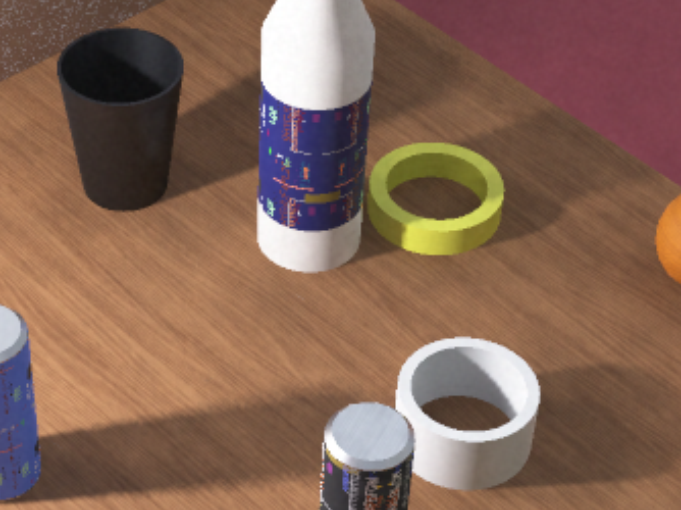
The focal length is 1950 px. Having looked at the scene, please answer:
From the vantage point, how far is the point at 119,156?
140.8cm

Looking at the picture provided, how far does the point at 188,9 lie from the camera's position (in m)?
1.643

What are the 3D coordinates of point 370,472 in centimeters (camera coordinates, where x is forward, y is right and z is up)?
(111.0, 1.7, -12.4)

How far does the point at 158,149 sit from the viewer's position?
1420mm

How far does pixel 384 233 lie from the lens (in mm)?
1444

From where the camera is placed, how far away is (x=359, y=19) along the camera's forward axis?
4.248ft

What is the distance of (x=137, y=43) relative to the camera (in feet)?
4.719

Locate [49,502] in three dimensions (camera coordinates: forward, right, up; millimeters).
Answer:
(1247, -188, -160)

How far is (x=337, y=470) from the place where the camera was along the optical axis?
1.120 m

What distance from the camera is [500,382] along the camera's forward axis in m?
1.310

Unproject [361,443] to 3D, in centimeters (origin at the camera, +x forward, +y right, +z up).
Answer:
(111.8, 1.2, -10.8)

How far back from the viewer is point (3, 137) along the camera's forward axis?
151.0 centimetres
